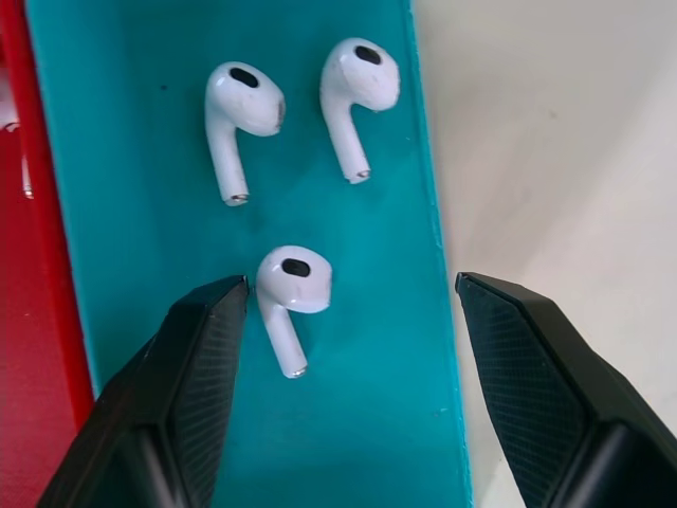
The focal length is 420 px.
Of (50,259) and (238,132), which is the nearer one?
(50,259)

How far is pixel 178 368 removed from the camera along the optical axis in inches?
2.51

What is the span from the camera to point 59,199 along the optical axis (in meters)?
0.078

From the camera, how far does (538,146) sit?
12.4 centimetres

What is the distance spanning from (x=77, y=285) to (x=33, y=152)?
0.027 m

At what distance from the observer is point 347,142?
4.39 inches

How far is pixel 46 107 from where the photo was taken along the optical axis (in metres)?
0.080

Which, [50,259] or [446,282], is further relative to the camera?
[446,282]

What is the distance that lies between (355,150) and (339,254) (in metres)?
0.029

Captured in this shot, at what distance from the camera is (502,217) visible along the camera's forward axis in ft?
0.409

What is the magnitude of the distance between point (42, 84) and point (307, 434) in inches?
4.19

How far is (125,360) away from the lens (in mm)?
79

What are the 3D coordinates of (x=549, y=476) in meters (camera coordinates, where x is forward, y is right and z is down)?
(0.064, 0.034, 0.035)

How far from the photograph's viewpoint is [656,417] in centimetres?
5.8

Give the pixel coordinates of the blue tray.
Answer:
(139,158)

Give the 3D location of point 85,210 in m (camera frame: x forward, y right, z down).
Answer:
(0.082, -0.048, -0.009)

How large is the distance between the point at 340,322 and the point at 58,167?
7.7 centimetres

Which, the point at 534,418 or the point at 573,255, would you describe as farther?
the point at 573,255
